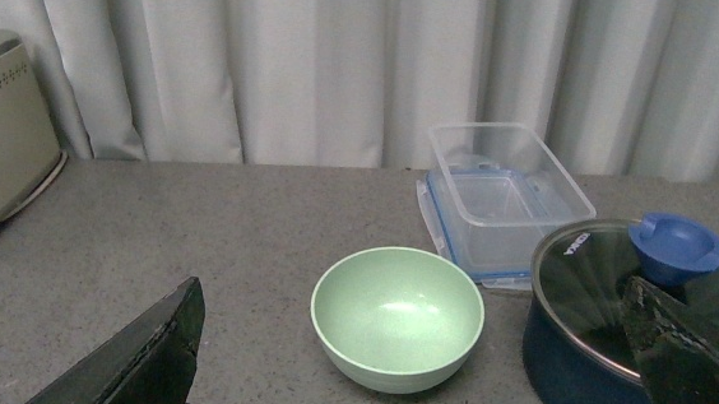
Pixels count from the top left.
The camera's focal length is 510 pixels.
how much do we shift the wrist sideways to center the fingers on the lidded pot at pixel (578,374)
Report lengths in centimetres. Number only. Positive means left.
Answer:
-13.7
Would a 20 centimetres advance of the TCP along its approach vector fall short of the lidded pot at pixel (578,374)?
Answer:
No
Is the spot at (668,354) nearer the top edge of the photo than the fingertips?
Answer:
No
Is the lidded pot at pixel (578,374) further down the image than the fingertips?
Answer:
Yes
